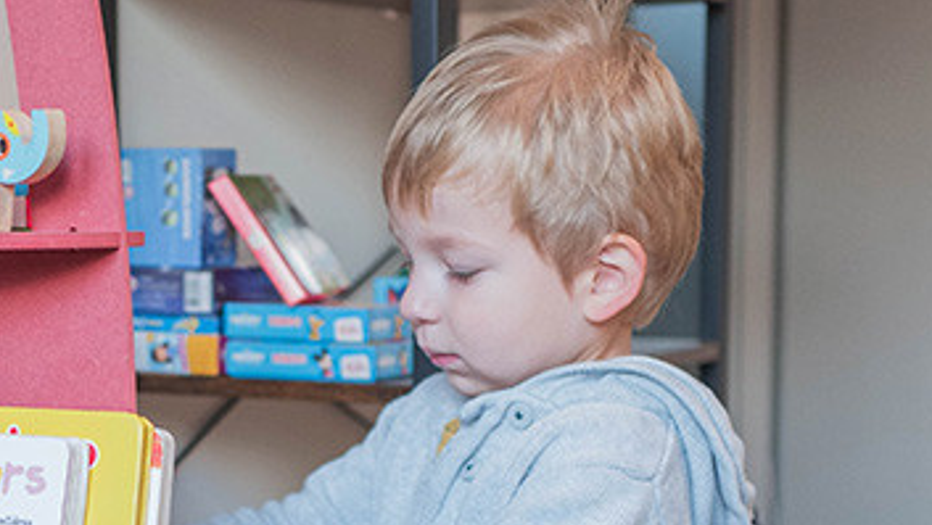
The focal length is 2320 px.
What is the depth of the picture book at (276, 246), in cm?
193.6
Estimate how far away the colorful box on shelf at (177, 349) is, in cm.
194.5
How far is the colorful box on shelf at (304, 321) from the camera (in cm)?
187.8
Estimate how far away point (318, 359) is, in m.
1.879
